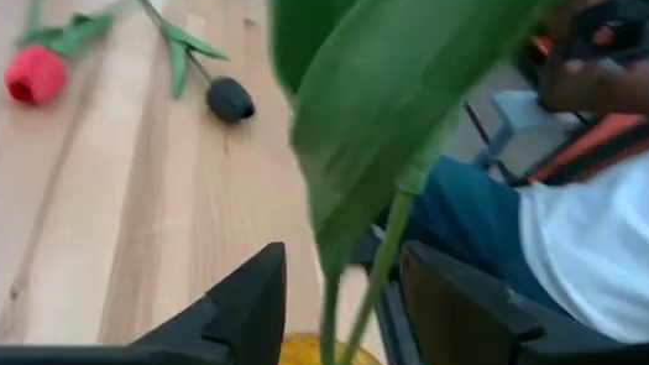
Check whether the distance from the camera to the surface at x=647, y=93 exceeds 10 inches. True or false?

True.

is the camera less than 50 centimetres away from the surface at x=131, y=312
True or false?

True.

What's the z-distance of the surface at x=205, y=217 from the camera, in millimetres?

291 millimetres or so.

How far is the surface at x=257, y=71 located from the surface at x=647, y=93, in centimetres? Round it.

About 72 centimetres.

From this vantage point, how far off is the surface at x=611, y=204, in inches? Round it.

About 28 inches from the camera.

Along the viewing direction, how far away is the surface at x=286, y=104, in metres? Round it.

It's about 0.43 metres away.

